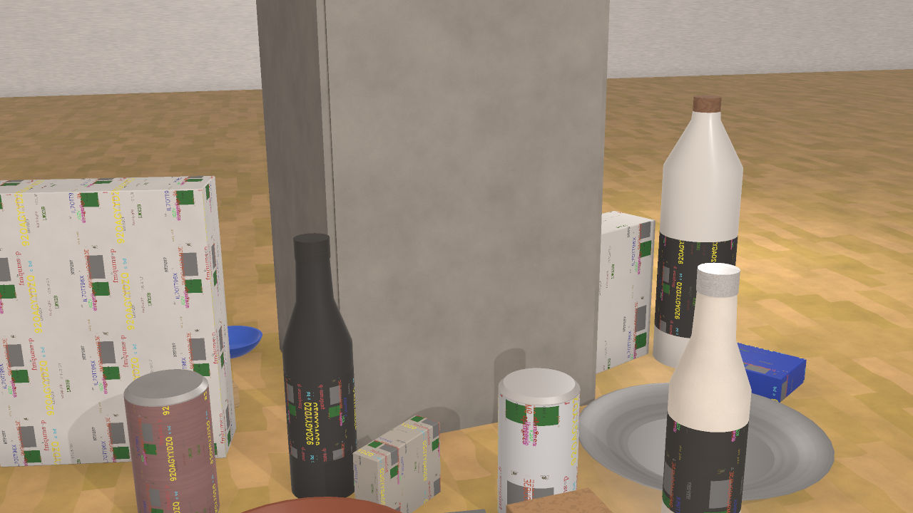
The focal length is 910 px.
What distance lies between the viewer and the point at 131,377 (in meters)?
0.839

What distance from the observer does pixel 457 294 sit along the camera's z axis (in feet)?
2.887

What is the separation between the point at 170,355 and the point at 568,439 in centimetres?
37.3

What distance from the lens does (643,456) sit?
857 mm

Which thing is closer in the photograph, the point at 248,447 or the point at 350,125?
the point at 350,125

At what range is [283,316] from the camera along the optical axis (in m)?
1.082

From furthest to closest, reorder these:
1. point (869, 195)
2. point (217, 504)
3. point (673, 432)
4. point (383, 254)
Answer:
point (869, 195), point (383, 254), point (217, 504), point (673, 432)

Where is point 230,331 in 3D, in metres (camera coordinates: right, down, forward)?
(-0.286, 0.095, 1.150)

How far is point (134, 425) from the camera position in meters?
0.721

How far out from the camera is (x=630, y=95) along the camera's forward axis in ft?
12.420

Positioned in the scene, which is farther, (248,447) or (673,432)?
(248,447)

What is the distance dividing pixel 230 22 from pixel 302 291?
358.9 cm

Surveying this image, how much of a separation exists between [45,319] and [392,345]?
31.4 centimetres

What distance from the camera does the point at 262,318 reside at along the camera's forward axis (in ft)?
4.064

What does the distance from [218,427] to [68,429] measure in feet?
0.451

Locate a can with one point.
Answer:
[172,442]

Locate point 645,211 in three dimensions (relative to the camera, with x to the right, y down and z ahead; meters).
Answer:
(0.378, -0.090, 1.819)

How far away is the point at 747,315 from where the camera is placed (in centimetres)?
123.6
